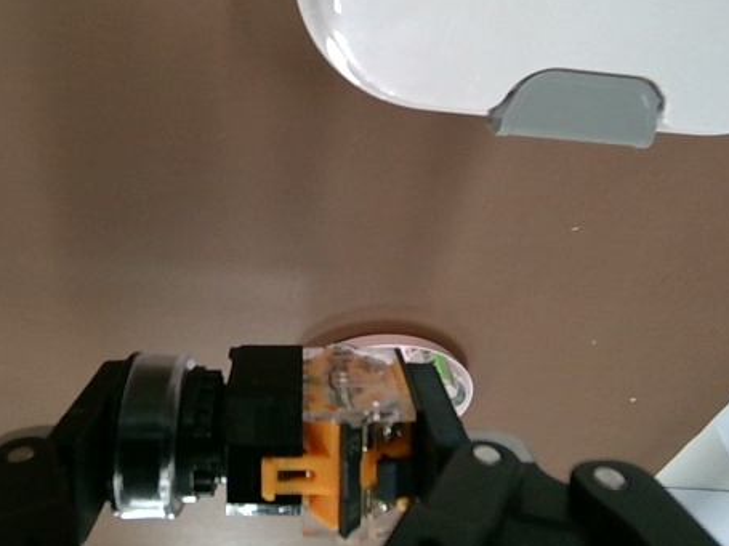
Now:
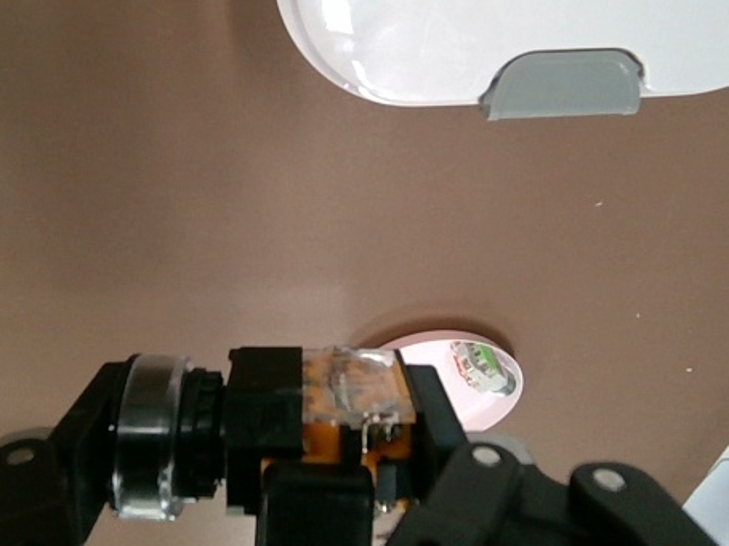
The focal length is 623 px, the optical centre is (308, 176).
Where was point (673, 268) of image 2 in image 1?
[636, 300]
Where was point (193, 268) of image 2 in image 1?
[154, 241]
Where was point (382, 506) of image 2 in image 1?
moved
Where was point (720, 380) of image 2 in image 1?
[660, 412]
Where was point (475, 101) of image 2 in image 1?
[485, 113]
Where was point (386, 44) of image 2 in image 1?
[404, 38]
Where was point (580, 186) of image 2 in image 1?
[560, 209]
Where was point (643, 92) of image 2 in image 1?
[659, 126]
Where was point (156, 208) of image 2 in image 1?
[124, 176]
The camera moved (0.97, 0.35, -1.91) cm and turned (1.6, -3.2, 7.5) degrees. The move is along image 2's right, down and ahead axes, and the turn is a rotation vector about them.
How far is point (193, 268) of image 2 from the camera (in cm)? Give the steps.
Same point in image 1: (154, 241)
Lens distortion: small
Corrected for the turn = (154, 241) rotated by (-1.6, 3.2, -7.5) degrees = (201, 275)
Shift in x = 201 − 193 = 8 px, too small to triangulate
Depth by eye ≈ 50.7 cm
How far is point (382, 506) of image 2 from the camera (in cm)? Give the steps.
Same point in image 1: it moved, so can't triangulate
Depth by eye ≈ 12.8 cm
